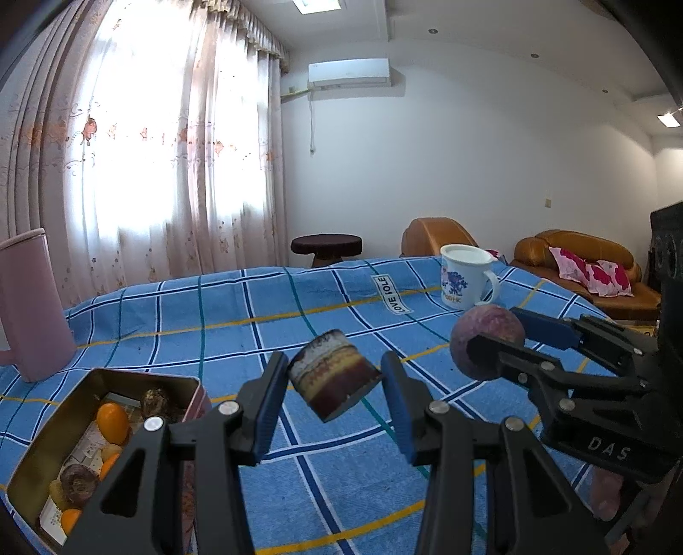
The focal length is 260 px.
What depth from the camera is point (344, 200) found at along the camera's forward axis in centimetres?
244.2

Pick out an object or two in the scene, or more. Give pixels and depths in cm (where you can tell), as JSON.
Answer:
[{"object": "white lidded mug", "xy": [465, 278], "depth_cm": 39.0}, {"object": "open metal tin", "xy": [56, 431]}, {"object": "blue checked tablecloth", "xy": [213, 324], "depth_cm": 36.2}, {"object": "pink jug", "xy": [30, 303]}, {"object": "stool", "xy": [326, 247], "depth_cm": 205.9}]

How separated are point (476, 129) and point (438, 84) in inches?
23.95

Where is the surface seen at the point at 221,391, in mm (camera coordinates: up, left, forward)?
(-102, 116, 238)

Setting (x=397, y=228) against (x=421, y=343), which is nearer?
(x=421, y=343)

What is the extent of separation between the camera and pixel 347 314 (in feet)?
1.316

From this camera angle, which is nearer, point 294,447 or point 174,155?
point 294,447

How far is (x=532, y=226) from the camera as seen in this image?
2120 mm

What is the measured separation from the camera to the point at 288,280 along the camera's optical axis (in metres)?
0.421

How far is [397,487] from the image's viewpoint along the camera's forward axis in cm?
14.1

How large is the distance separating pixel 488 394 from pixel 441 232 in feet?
4.287

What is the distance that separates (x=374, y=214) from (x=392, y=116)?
1.027 meters

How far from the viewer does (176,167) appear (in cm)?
107.7

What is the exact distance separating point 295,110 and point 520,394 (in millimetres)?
2862

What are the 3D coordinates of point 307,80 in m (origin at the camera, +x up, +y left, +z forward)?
(2.174, 0.267, 2.027)

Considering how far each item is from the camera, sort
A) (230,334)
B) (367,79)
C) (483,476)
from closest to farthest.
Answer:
1. (483,476)
2. (230,334)
3. (367,79)

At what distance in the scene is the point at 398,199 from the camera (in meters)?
2.342

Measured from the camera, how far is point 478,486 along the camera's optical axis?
12.7 centimetres
